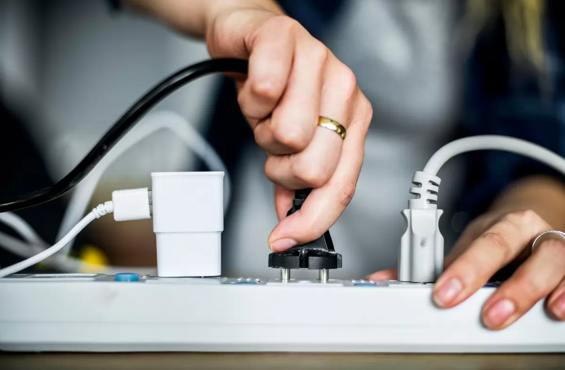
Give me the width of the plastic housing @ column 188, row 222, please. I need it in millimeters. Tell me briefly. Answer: Width-wise, the plastic housing @ column 188, row 222 comes in at 35mm.
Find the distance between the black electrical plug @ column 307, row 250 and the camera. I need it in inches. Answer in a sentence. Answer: The z-distance from the camera to the black electrical plug @ column 307, row 250 is 14in.
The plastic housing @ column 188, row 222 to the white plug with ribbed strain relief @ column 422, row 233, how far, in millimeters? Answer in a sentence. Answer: The actual distance between the plastic housing @ column 188, row 222 and the white plug with ribbed strain relief @ column 422, row 233 is close to 116mm.
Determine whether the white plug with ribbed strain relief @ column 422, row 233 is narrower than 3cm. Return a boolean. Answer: true
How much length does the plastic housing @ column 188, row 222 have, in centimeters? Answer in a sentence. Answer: End to end, the plastic housing @ column 188, row 222 spans about 5cm.
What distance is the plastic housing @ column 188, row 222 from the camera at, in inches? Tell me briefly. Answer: The depth of the plastic housing @ column 188, row 222 is 13in.
